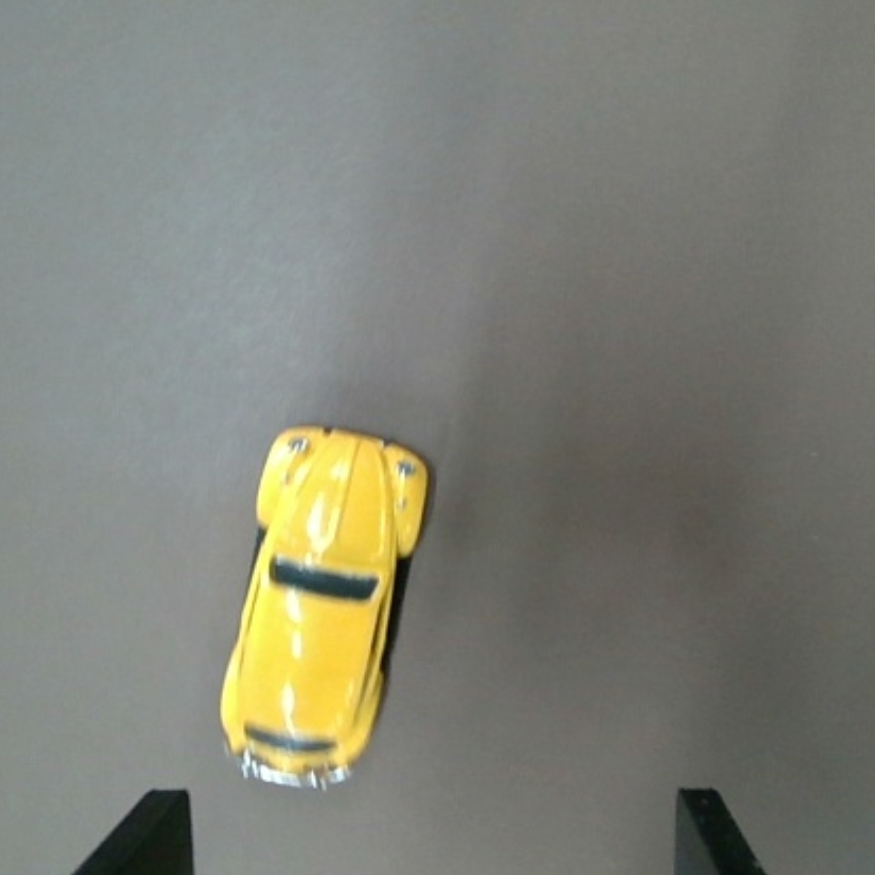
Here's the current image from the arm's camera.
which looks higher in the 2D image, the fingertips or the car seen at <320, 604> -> the car seen at <320, 604>
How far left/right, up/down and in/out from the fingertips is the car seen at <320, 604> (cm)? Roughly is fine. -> left by 4, then up by 3, then forward by 7
